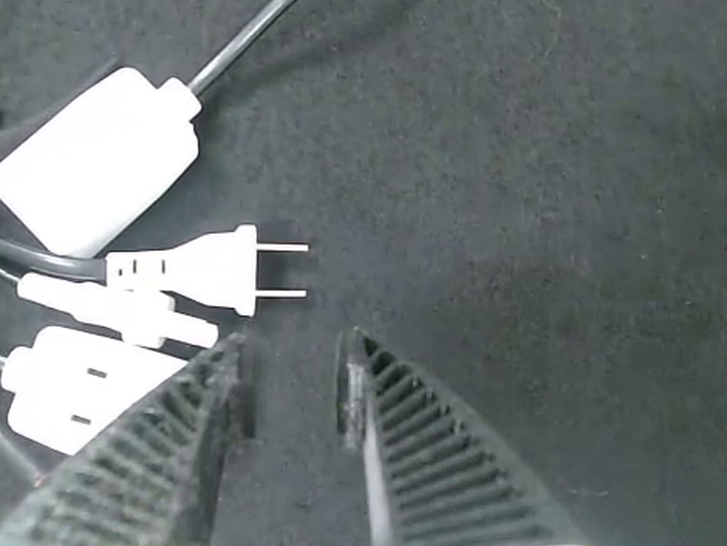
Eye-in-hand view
<question>I'd like the distance from the camera to pixel (x=642, y=181).
A) 11.4cm
B) 20.9cm</question>
<answer>B) 20.9cm</answer>
<question>Am I right that pixel (x=376, y=130) is closer to the camera than pixel (x=47, y=221), or not?
A) No
B) Yes</question>
<answer>A) No</answer>
<question>How far does pixel (x=163, y=307) lie from the point of view of this shot?
A) 17.6cm
B) 9.6cm
C) 5.2cm</question>
<answer>A) 17.6cm</answer>
<question>Pixel (x=648, y=337) is it farther from camera than pixel (x=424, y=543)?
A) Yes
B) No</question>
<answer>A) Yes</answer>
<question>Find the distance between pixel (x=621, y=497) and the camera.
A) 19.5cm
B) 77.4cm
C) 30.9cm
D) 48.9cm</question>
<answer>A) 19.5cm</answer>
<question>In three-dimensional space, how far apart are pixel (x=424, y=543) and pixel (x=621, y=497)?
A) 23.3cm
B) 12.8cm</question>
<answer>B) 12.8cm</answer>
